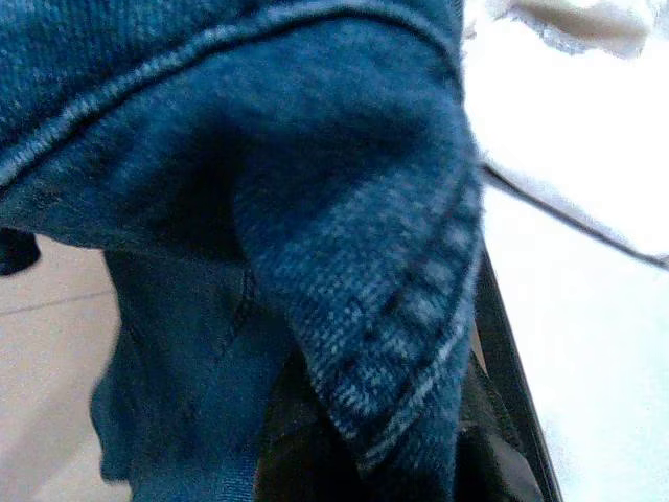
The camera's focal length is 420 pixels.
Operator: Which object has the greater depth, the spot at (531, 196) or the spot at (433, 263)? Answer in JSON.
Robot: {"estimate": "spot at (531, 196)"}
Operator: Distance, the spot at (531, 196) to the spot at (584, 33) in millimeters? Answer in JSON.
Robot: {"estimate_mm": 112}
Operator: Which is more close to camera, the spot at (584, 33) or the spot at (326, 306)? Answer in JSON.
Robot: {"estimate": "spot at (326, 306)"}
